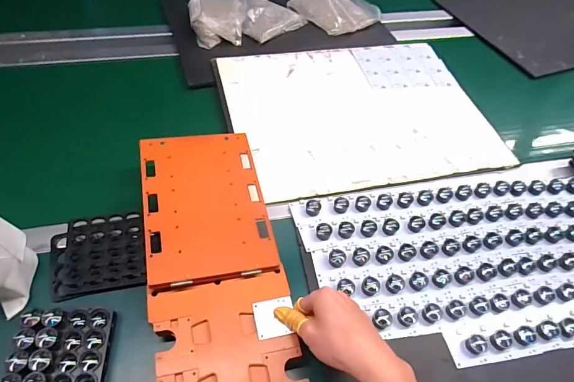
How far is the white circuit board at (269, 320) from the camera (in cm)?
43.0
